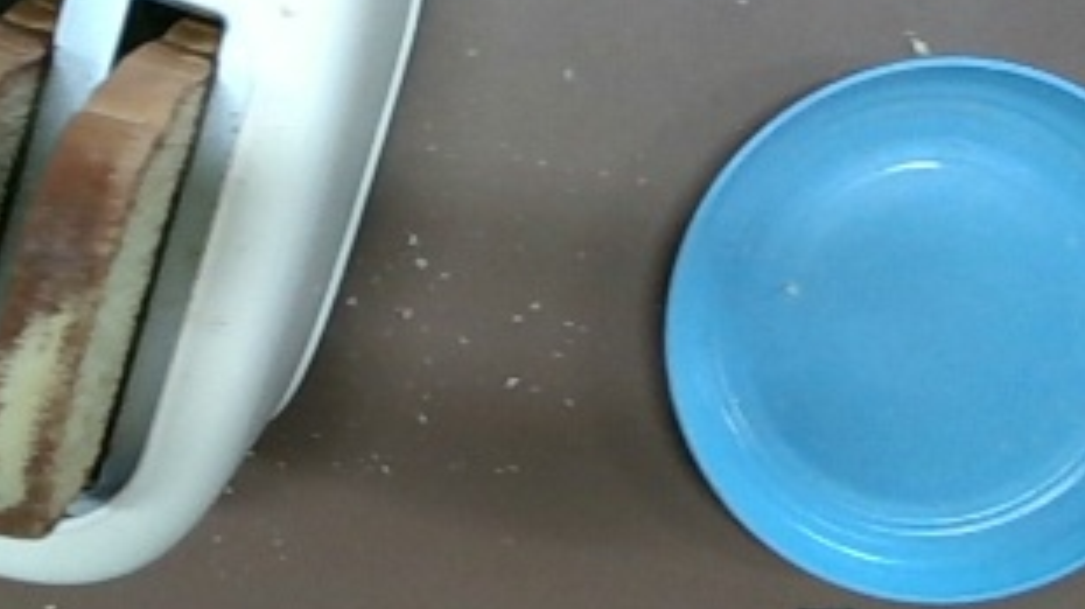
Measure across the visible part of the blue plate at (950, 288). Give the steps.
Actual size: about 19.6 cm
Edges: (945, 61), (945, 600)
Apparent size = 600 - 61 = 539 px
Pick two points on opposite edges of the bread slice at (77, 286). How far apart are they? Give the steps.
Actual size: about 11.4 cm
Edges: (5, 532), (150, 42)
Apparent size = sqrt((150 - 5)^2 + (532 - 42)^2) = 511 px
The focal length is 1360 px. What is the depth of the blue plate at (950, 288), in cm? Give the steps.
Distance from the camera = focal length * actual size / apparent size = 1360 * 19.6 / 539 = 49.5 cm
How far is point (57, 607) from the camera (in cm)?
51.9
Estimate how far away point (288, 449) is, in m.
0.51
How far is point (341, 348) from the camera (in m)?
0.51
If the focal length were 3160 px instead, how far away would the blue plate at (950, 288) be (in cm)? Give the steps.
Distance from the camera = focal length * actual size / apparent size = 3160 * 19.6 / 539 = 114.9 cm
